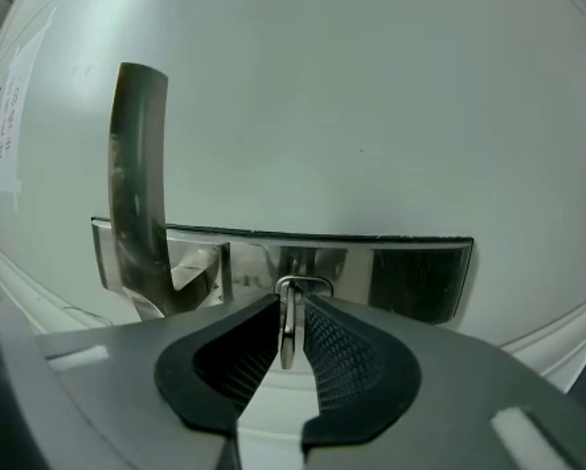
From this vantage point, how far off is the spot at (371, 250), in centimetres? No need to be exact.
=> Close to 12 centimetres.
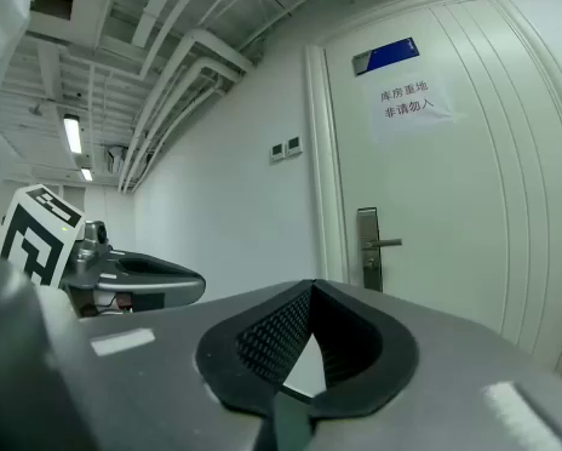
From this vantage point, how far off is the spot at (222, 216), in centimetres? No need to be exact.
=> Close to 128 centimetres.
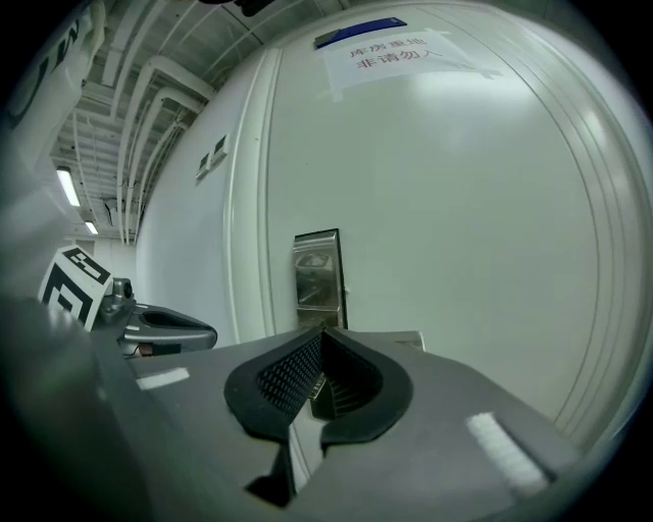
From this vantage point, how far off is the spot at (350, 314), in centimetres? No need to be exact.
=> Close to 19 centimetres.
